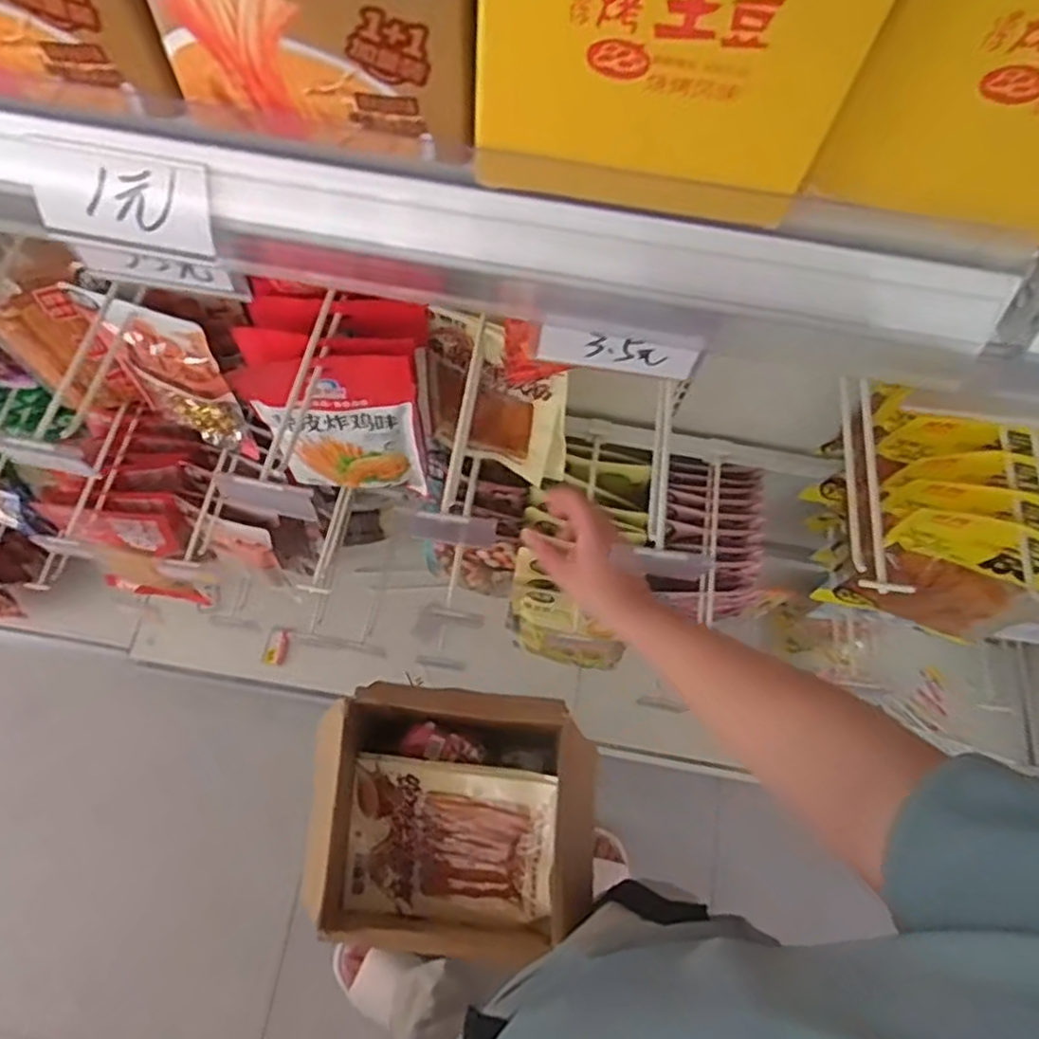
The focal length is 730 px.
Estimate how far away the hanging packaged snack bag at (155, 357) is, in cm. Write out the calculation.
Endpoints: (69, 286), (242, 440)
True size ≈ 25.3 cm
Size in pixels = √((242 - 69)² + (440 - 286)²) = 232 px
Depth = focal length × true size / size in pixels = 730 × 25.3 / 232 = 79.6 cm
